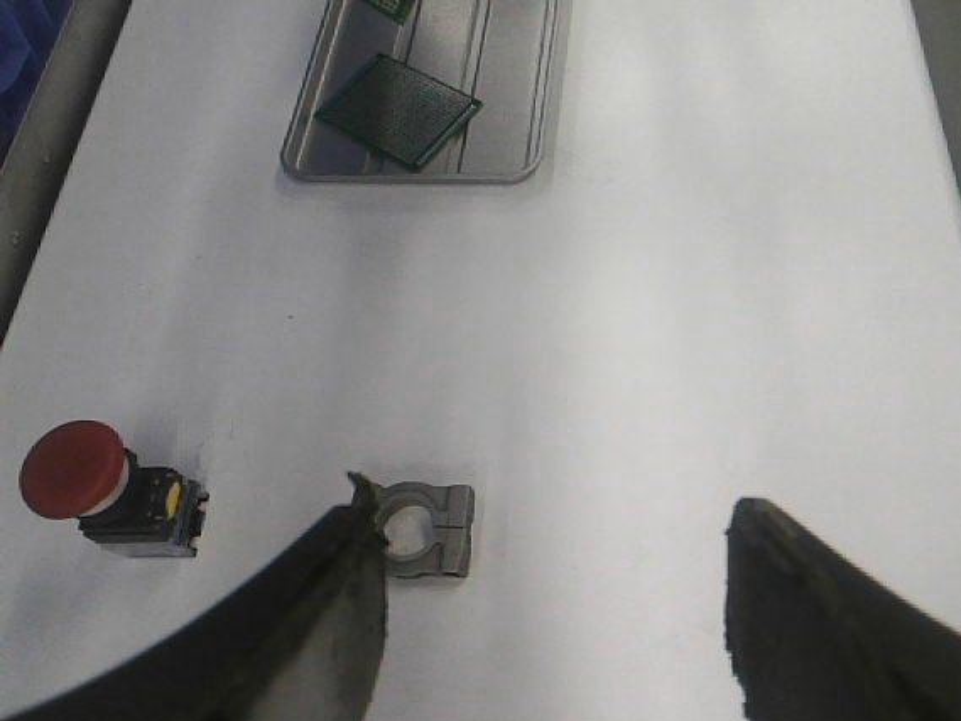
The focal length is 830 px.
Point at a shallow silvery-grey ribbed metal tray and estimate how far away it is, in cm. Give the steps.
Position in the image: (494, 49)
Edges: (301, 91), (553, 91)
Span in pixels = 553 - 301 = 252 px
Physical span: about 14.6 cm
Depth = focal length * physical span / span in pixels = 830 * 14.6 / 252 = 48.1 cm
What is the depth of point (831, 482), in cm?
35.3
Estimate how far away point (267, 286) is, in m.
0.432
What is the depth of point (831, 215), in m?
0.415
